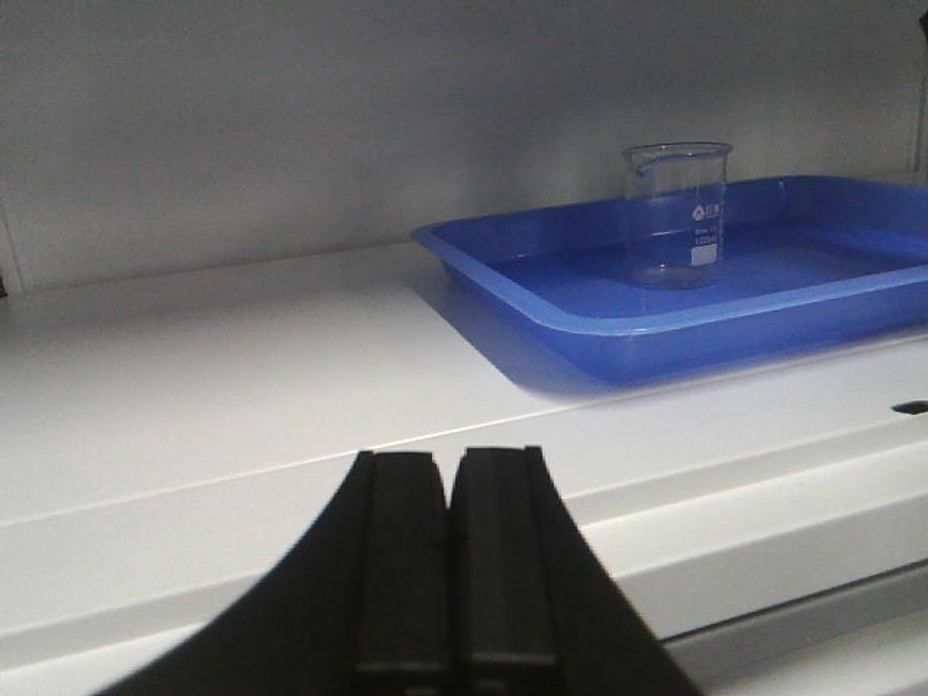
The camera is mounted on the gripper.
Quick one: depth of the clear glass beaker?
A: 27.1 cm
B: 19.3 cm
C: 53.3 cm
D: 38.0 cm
D
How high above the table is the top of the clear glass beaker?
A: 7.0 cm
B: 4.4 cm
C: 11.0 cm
A
